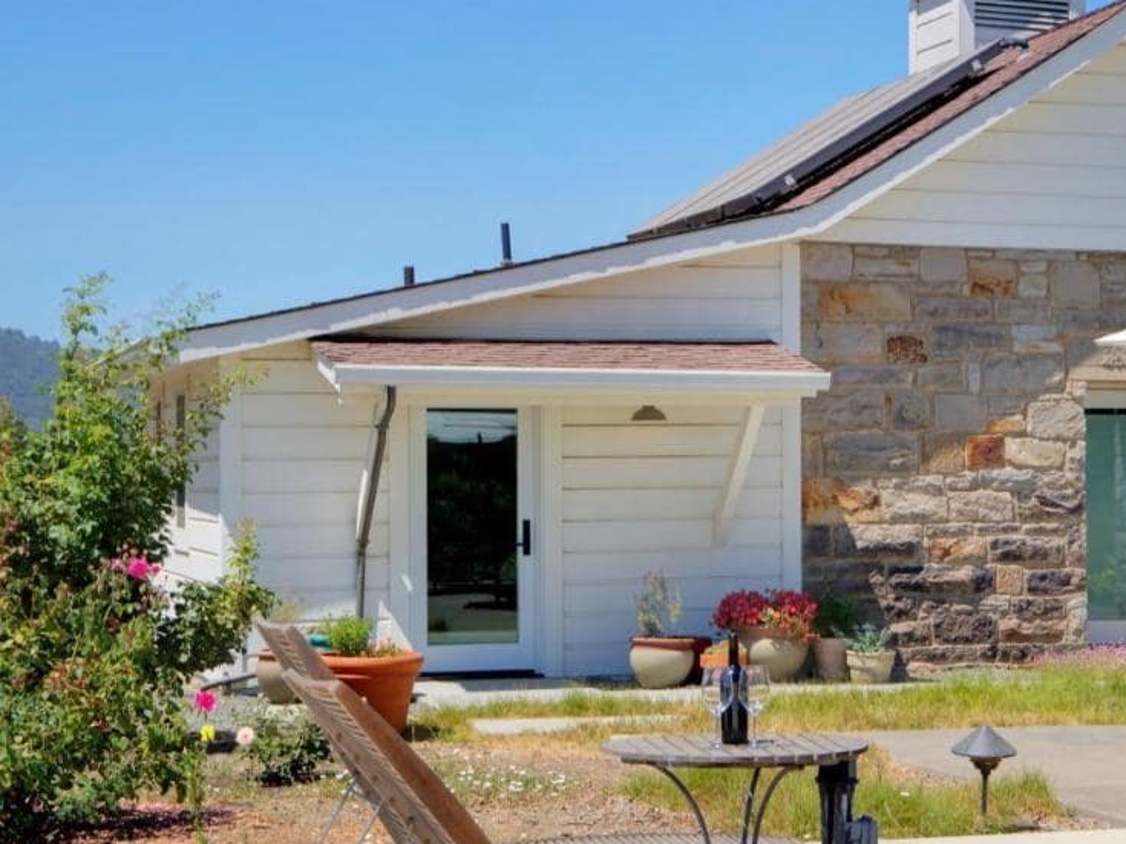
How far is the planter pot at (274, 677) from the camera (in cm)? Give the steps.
Edges: (260, 650), (283, 705)
Physical span ~ 37.9 cm
Span in pixels = sqrt((283 - 260)**2 + (705 - 650)**2) = 60 px
Focal length ~ 2250 px
Depth = focal length * physical span / span in pixels = 2250 * 37.9 / 60 = 1421.2 cm
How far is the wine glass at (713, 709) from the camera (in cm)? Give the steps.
Edges: (718, 665), (716, 743)
Physical span ~ 24.4 cm
Span in pixels = sqrt((718 - 716)**2 + (743 - 665)**2) = 78 px
Depth = focal length * physical span / span in pixels = 2250 * 24.4 / 78 = 703.8 cm
